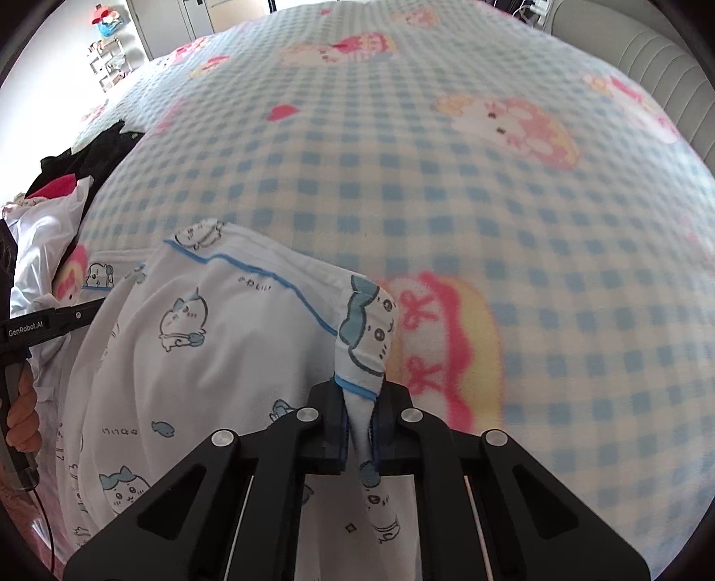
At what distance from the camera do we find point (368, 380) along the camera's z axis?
9.3 centimetres

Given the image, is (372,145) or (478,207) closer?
(478,207)

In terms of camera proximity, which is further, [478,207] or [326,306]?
[478,207]

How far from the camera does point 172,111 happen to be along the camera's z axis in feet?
1.026

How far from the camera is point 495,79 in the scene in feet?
0.851

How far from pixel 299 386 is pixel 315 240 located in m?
0.091

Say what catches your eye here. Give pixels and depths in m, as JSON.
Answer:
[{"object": "white printed garment", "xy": [192, 356], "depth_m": 0.122}]

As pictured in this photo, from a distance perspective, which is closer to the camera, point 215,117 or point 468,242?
point 468,242

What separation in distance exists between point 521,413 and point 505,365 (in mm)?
28

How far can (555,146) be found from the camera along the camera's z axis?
19.1cm

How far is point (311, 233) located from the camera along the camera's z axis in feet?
0.562

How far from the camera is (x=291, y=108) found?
24.5cm

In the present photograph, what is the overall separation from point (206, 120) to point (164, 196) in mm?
141

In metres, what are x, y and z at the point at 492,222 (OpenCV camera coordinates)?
(0.091, -0.045, 0.163)

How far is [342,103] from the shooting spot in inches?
9.64

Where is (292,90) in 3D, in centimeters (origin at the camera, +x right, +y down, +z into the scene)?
(-8.0, -25.2, 27.3)

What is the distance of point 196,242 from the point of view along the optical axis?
162 millimetres

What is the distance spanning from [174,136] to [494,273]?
394mm
